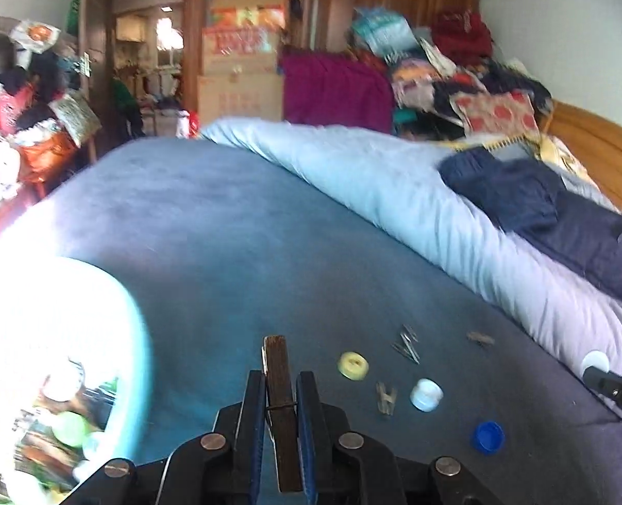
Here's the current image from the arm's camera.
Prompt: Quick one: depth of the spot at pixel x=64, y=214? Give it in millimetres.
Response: 576 millimetres

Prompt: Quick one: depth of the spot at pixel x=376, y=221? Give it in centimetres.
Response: 61.6 centimetres

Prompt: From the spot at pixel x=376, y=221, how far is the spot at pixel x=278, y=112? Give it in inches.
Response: 42.9 inches

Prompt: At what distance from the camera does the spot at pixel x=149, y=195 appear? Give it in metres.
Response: 0.666 metres

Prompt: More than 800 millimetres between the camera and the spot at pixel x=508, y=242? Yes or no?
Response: no

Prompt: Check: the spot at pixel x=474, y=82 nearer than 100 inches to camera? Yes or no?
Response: yes

